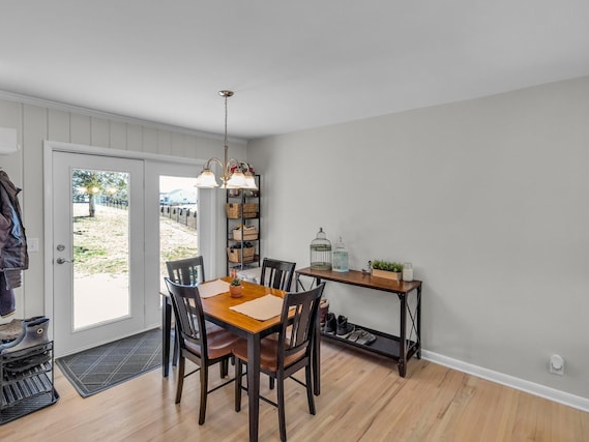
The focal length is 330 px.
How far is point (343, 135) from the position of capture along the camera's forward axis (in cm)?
363

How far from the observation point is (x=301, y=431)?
7.00 feet

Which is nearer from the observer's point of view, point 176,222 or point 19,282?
point 19,282

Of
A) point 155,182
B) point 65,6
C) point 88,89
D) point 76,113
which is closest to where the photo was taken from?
point 65,6

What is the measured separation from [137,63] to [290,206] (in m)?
2.41

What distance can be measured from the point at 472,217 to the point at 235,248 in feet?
9.13

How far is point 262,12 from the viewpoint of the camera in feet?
5.16

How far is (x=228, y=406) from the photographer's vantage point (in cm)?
239

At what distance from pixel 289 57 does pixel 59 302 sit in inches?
118

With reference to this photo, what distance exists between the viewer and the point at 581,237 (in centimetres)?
240

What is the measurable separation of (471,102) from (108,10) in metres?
2.72

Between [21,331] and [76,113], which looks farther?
[76,113]

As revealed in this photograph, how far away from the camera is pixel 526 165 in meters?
2.60

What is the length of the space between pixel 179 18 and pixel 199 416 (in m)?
2.43

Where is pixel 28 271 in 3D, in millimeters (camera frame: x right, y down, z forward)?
(-2330, 444, 2813)

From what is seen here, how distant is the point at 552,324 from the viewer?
253cm

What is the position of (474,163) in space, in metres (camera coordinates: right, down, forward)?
(1.54, -0.50, 2.83)

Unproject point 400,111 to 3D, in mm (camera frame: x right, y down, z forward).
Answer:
(1026, -1068, 3204)

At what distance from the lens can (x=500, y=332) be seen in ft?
9.00

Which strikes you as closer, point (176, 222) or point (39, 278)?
point (39, 278)

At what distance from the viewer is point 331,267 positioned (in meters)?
3.59

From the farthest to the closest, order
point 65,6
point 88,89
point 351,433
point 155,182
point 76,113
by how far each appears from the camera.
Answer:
point 155,182 → point 76,113 → point 88,89 → point 351,433 → point 65,6

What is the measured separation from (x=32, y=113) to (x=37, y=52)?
3.59 ft
